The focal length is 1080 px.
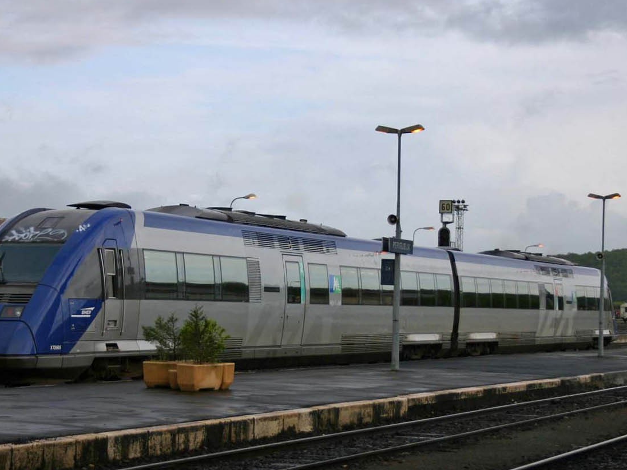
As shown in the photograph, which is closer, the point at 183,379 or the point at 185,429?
the point at 185,429

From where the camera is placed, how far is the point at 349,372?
26.3 metres

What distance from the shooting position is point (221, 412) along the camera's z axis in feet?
51.6

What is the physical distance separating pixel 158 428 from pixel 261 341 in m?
12.6

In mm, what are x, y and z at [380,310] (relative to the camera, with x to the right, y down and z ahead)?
(1905, 2170, 30994)

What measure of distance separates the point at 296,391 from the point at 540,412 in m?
4.78

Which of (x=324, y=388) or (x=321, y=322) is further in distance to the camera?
(x=321, y=322)

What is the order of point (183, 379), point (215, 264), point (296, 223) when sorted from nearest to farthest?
1. point (183, 379)
2. point (215, 264)
3. point (296, 223)

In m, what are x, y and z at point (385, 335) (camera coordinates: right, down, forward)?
(2.08, 2.93, 31.38)

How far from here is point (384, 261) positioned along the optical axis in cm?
2750

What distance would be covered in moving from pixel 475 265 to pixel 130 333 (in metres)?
18.2

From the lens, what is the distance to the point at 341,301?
2914 centimetres

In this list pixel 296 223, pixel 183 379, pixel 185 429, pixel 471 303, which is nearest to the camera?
pixel 185 429

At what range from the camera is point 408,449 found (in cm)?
1458

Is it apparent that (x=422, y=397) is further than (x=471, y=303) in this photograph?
No

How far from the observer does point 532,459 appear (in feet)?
45.8

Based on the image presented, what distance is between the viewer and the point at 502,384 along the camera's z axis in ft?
77.5

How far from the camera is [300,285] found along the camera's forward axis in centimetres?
2725

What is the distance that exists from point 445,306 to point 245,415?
20637 millimetres

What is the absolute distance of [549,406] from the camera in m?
22.3

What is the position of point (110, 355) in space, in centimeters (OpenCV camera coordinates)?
(-399, 237, 2115)

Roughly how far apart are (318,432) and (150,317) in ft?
21.8

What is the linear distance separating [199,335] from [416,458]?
252 inches
